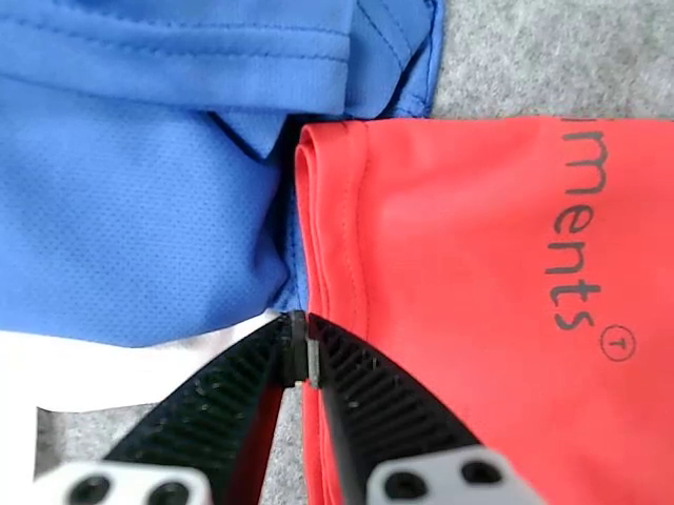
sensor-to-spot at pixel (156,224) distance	115 mm
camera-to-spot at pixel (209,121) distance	115 mm
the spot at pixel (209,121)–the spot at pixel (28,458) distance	143 mm
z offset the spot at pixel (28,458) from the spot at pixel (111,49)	68 mm
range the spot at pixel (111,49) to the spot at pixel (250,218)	47 mm
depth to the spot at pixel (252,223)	120 mm
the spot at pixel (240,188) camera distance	118 mm
